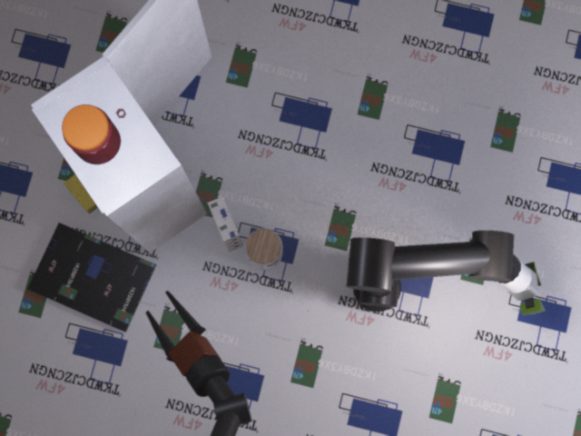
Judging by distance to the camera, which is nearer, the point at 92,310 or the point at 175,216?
the point at 175,216

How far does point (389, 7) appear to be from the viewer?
95.10 inches

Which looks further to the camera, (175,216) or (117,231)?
(117,231)

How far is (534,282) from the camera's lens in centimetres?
206.7

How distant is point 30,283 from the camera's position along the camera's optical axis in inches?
90.46

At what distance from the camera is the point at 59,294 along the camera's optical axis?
2.29m

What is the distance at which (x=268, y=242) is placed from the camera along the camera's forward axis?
2223 mm

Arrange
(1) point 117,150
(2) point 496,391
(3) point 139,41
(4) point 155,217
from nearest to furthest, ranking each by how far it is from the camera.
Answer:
(1) point 117,150
(3) point 139,41
(4) point 155,217
(2) point 496,391

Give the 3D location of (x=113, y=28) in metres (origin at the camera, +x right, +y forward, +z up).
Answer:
(-0.428, 2.410, 0.459)

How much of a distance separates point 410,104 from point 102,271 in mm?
827

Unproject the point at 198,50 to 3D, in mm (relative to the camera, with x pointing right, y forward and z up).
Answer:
(-210, 2267, 382)

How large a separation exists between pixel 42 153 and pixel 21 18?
340mm

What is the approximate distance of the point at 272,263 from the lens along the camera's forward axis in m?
2.24

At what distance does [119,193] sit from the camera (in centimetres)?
179.0

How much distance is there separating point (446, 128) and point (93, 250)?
0.88m

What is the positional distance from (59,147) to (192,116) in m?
0.61

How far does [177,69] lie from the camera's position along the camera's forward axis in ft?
7.32

